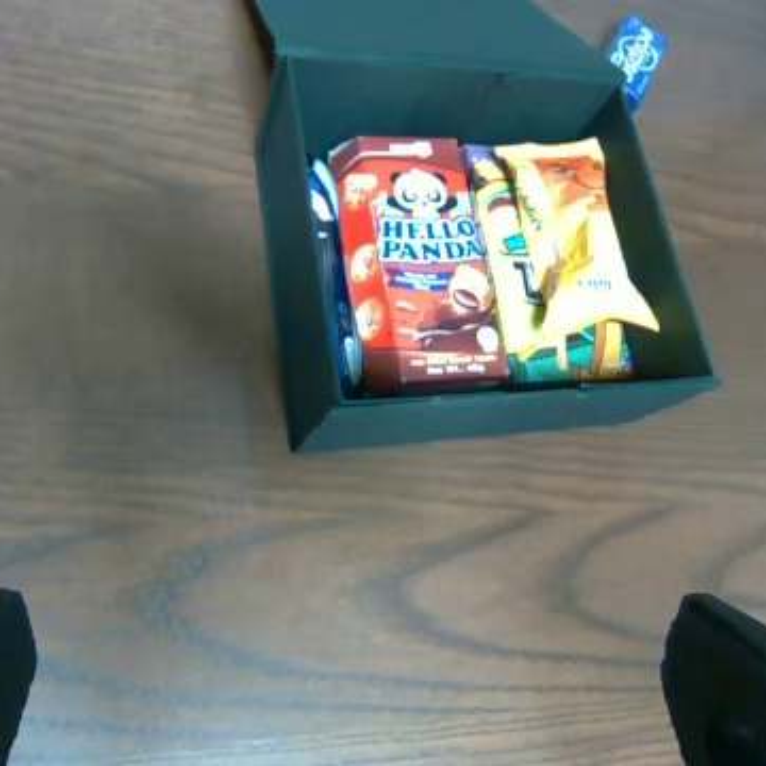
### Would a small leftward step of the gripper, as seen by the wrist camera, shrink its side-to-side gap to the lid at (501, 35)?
no

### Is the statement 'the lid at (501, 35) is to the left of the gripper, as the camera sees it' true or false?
false

